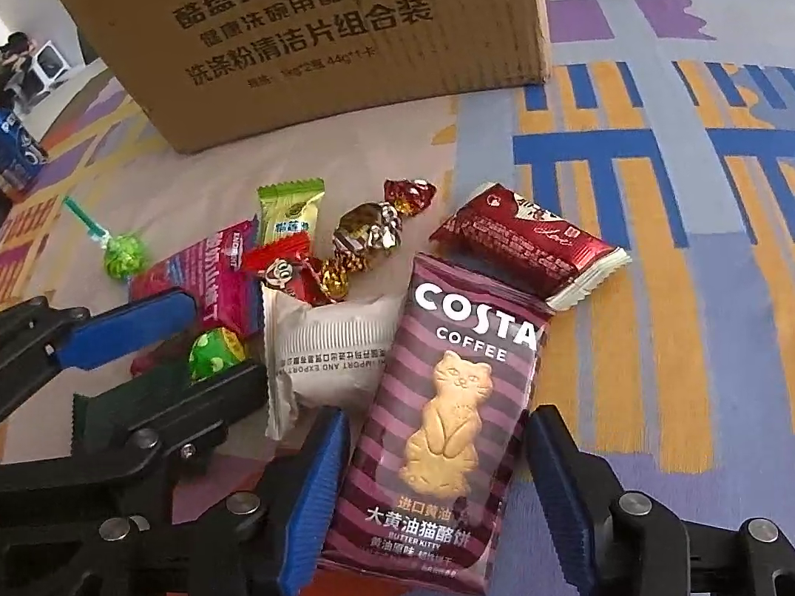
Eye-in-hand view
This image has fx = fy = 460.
With only rightward moves allowed in the camera's view, which of the maroon Costa Coffee biscuit packet at [421, 503] or the small green packet at [289, 206] should be moved to close the gap between them?
the small green packet
To approach the maroon Costa Coffee biscuit packet at [421, 503] from the side facing the pink packet at [203, 269], do I come in from the left or right, in the camera view?
left
If someone denied that the maroon Costa Coffee biscuit packet at [421, 503] is farther from the camera than the small green packet at [289, 206], would they be wrong or right?
right
A list sorted from nearest to farthest from the camera puts the maroon Costa Coffee biscuit packet at [421, 503] before the small green packet at [289, 206]. Is that order wrong or correct?
correct
If the items were numbered upward starting from the bottom of the picture, which of the maroon Costa Coffee biscuit packet at [421, 503] or the pink packet at [203, 269] gets the smaller number?
the maroon Costa Coffee biscuit packet
